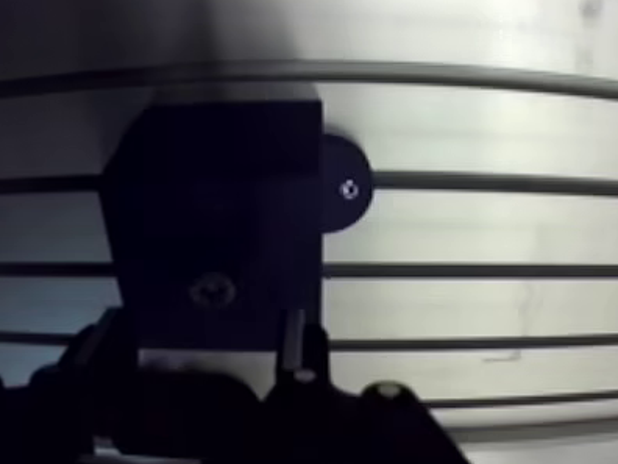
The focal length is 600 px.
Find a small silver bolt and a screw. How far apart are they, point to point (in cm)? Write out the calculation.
Small silver bolt: pixel (348, 188), depth ≈ 25.5 cm
Screw: pixel (214, 292), depth ≈ 20.4 cm
Offset in the image plane ≈ 6.5 cm
Depth offset = 25.5 − 20.4 = 5.1 cm
Total distance = √(offset in the image plane² + depth offset²) = √(6.5² + 5.1²) = 8.3 cm
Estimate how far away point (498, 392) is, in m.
0.346
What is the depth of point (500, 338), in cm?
32.2
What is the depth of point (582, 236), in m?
0.280
